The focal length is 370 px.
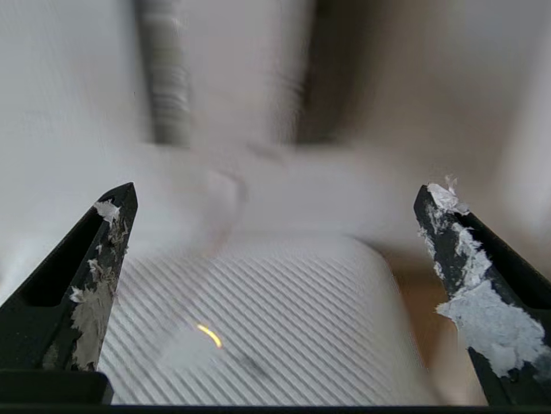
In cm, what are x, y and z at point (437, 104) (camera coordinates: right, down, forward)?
(7.4, -4.7, 17.9)

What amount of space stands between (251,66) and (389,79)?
60 millimetres

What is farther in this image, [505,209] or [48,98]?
[505,209]

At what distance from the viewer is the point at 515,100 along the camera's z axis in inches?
7.31

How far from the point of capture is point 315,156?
0.610ft

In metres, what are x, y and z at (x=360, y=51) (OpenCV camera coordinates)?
(0.033, -0.062, 0.153)

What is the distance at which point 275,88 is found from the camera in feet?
0.517

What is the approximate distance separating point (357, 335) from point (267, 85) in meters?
0.119

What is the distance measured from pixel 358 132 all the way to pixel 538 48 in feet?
0.267

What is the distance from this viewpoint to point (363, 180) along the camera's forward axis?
20.3 cm

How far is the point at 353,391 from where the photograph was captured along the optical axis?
0.159 m

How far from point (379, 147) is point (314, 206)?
0.045m

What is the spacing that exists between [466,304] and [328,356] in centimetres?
8.7

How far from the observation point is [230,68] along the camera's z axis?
5.87 inches

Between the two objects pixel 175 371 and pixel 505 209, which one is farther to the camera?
pixel 505 209

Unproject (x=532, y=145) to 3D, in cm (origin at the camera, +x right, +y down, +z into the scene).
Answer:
(13.4, -3.2, 20.7)

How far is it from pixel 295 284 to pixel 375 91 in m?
0.100

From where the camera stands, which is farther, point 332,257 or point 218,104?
point 332,257

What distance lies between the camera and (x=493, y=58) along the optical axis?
16.9cm

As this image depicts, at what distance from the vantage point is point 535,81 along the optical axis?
0.180 m

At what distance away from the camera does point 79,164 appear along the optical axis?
173 mm
